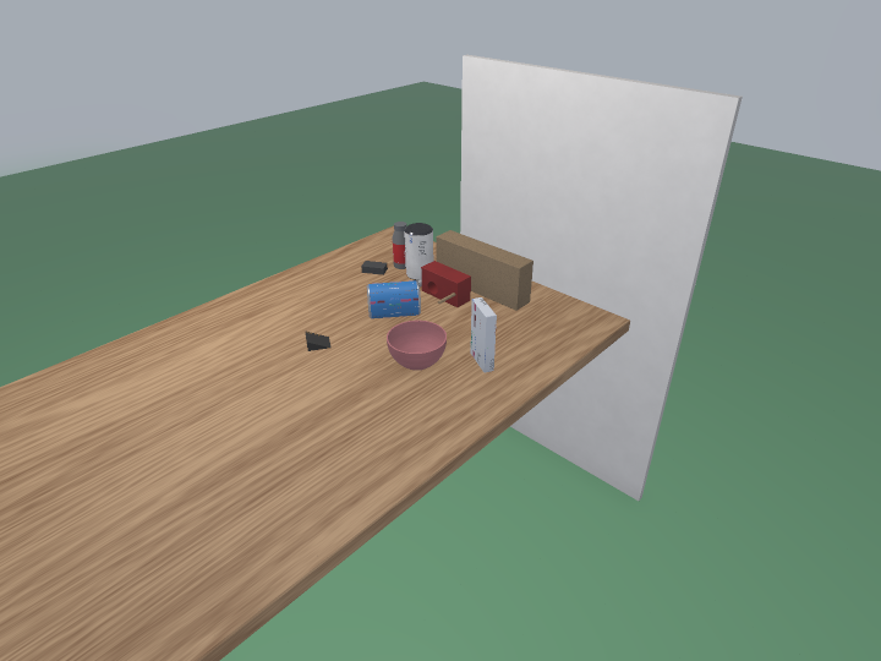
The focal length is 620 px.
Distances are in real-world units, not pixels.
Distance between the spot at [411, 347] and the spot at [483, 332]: 17cm
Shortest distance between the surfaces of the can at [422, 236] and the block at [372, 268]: 5cm
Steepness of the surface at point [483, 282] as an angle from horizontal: 90°
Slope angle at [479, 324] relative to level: 90°
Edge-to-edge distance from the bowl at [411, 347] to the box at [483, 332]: 5cm
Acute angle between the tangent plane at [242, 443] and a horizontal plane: 0°
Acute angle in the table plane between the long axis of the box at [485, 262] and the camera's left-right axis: 43°
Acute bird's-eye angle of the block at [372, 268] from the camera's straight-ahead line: 76°
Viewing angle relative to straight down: 57°
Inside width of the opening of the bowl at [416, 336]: 11cm
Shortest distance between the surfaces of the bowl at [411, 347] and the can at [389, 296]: 9cm
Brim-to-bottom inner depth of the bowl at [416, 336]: 6cm
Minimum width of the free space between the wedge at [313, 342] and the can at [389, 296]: 10cm
